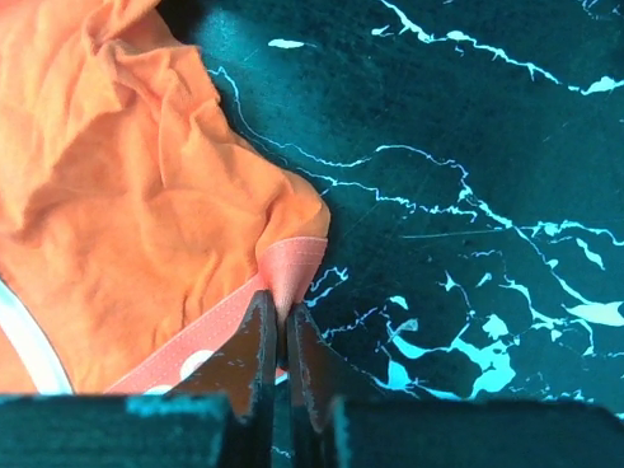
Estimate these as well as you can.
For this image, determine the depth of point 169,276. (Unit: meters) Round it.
0.15 meters
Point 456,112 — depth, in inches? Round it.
6 inches
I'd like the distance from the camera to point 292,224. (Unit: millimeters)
138 millimeters
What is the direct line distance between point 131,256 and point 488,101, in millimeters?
117 millimeters
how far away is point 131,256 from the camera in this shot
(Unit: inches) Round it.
6 inches
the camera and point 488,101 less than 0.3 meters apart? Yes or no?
Yes
